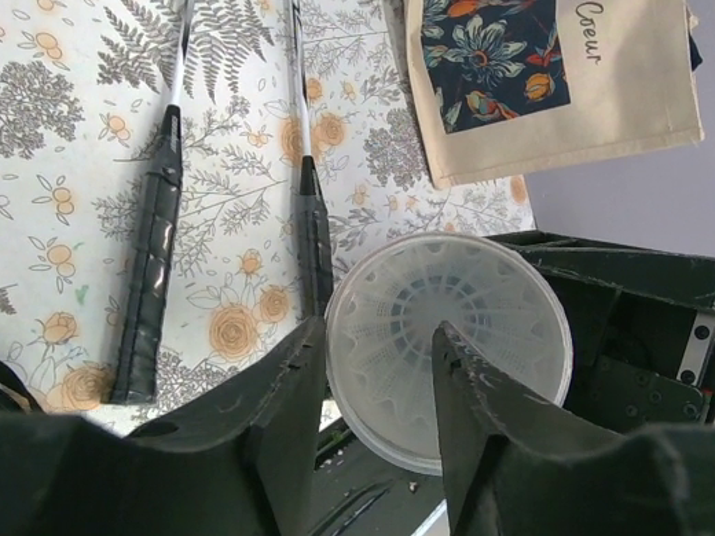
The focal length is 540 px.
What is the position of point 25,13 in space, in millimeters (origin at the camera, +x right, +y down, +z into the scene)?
(-200, -154, 329)

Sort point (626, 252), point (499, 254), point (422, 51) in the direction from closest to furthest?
point (499, 254) → point (626, 252) → point (422, 51)

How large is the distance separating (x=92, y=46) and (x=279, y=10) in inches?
6.75

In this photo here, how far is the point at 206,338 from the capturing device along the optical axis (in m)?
0.390

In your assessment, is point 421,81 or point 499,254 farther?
point 421,81

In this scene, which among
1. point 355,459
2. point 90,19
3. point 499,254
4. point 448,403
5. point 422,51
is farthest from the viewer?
point 422,51

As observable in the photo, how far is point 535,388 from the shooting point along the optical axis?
0.477 ft

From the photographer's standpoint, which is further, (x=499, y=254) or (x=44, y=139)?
(x=44, y=139)

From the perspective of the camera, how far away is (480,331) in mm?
152

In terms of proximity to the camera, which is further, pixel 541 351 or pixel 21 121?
pixel 21 121

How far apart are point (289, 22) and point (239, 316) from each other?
0.261m

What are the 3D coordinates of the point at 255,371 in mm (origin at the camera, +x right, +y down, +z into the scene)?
(-20, 20, 105)

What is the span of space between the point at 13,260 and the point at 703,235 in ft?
2.395

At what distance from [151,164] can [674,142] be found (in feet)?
1.394

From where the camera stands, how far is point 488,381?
0.320 feet

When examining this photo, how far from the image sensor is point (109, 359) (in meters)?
0.344

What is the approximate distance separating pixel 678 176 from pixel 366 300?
0.664 metres

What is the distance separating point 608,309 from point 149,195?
0.282m

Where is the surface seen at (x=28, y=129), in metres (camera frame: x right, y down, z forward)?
(-0.195, -0.082, 0.325)

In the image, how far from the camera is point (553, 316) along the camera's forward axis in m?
0.144

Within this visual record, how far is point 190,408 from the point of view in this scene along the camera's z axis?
0.087m

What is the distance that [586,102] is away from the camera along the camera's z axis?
48.5 centimetres

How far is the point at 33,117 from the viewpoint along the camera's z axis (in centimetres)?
32.7
